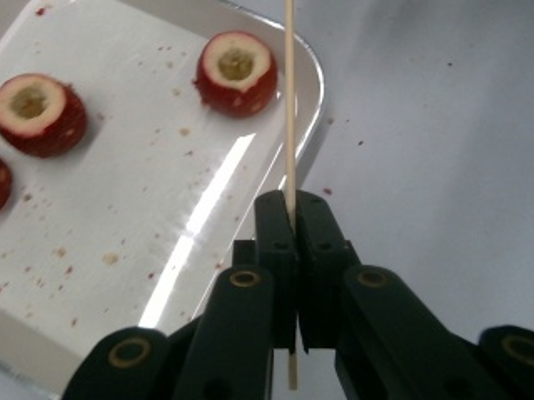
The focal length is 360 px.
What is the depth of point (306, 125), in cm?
13.4
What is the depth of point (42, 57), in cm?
15.6
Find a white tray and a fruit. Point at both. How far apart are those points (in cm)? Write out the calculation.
White tray: pixel (95, 259), depth ≈ 13.6 cm
Fruit: pixel (37, 110), depth ≈ 13.3 cm
Difference in the image plane ≈ 5.9 cm
Depth difference = 13.6 − 13.3 = 0.3 cm
Distance = √(difference in the image plane² + depth difference²) = √(5.9² + 0.3²) = 5.9 cm
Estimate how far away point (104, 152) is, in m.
0.14
